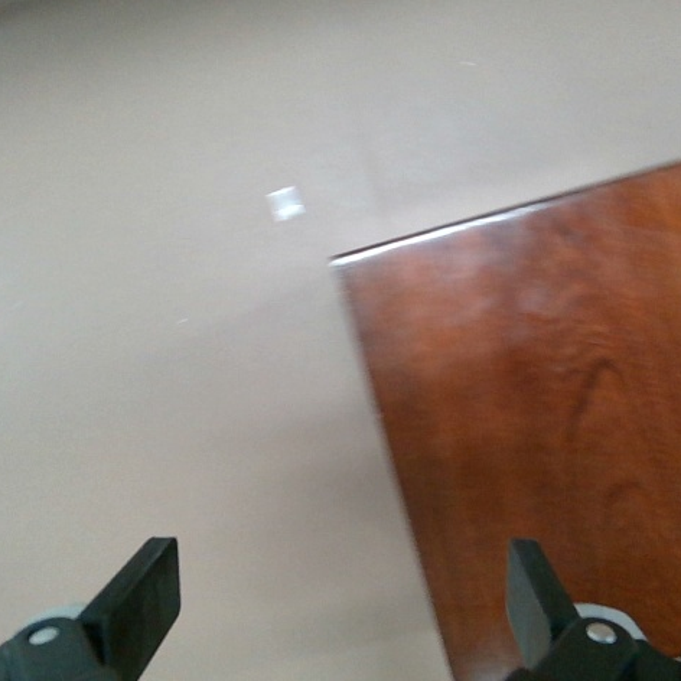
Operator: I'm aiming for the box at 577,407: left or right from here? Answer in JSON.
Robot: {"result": "right"}
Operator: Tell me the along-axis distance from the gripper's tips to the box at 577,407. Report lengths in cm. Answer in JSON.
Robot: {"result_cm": 21.5}
